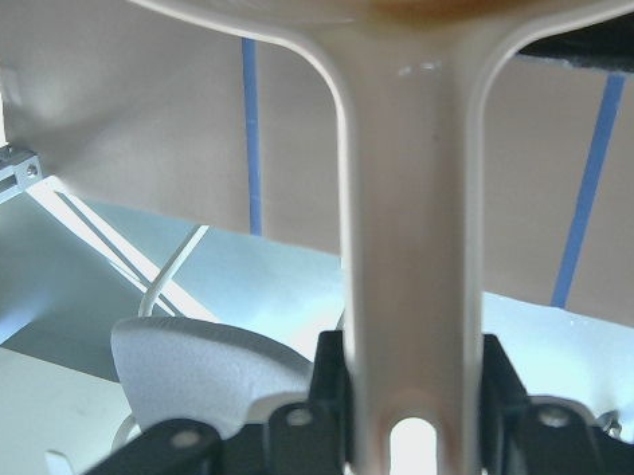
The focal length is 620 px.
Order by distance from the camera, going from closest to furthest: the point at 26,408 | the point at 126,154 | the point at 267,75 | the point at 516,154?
the point at 516,154, the point at 267,75, the point at 126,154, the point at 26,408

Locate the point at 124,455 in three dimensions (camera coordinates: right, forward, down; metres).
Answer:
(-0.030, 0.099, 0.034)

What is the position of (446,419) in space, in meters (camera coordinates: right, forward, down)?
(0.027, 0.129, 0.038)

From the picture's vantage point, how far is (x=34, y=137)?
547mm

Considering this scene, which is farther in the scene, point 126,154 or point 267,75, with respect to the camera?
point 126,154

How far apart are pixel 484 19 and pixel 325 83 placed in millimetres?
297

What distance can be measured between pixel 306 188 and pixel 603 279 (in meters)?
0.213

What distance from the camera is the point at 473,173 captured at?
125mm

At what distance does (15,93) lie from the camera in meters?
0.535

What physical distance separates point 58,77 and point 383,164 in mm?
452

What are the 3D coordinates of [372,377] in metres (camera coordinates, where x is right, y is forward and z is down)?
(0.012, 0.129, 0.029)

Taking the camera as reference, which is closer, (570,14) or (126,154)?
(570,14)

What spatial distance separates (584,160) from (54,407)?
1797 millimetres

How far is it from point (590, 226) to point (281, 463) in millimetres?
341

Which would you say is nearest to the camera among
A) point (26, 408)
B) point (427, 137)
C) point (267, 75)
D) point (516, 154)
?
point (427, 137)

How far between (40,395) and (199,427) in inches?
77.21

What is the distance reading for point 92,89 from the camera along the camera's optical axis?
49.5cm

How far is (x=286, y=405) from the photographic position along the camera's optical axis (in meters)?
0.113

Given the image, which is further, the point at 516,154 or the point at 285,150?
the point at 285,150

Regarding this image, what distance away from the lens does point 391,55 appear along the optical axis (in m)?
0.122

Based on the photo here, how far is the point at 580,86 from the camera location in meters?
0.353

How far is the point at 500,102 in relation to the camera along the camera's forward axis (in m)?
0.375

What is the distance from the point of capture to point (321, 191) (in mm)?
450
